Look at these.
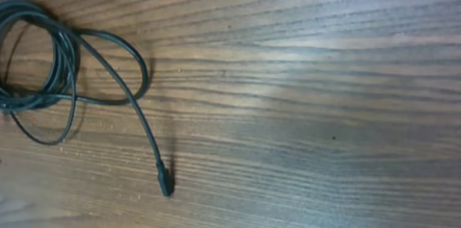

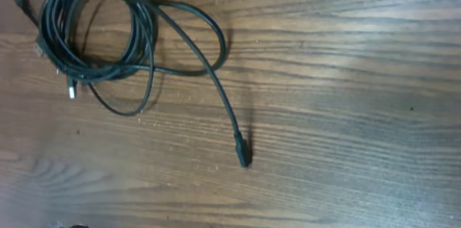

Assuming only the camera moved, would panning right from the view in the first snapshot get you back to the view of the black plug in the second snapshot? no
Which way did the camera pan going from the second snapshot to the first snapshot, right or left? right
